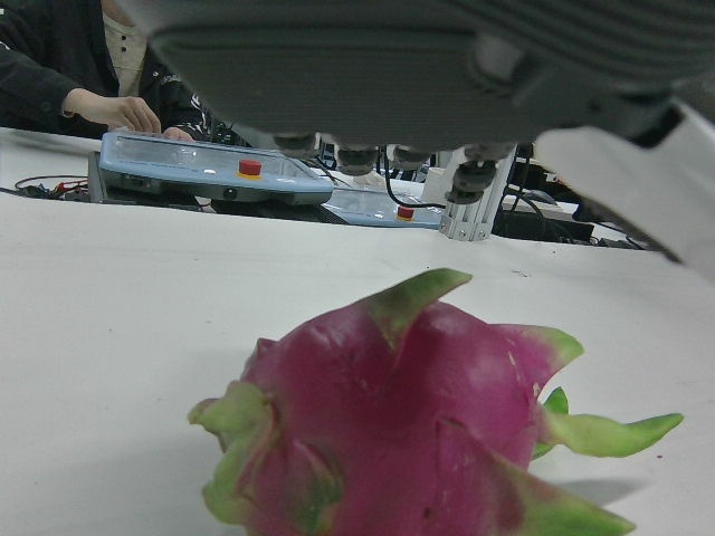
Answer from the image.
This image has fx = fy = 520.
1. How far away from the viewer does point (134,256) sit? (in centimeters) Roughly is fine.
~42 cm
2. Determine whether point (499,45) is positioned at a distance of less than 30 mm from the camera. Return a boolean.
false
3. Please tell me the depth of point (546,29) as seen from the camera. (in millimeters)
~66 mm
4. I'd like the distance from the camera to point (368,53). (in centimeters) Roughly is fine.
~8 cm
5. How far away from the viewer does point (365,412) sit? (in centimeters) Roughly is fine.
~15 cm
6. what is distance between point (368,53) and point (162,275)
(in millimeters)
~355 mm
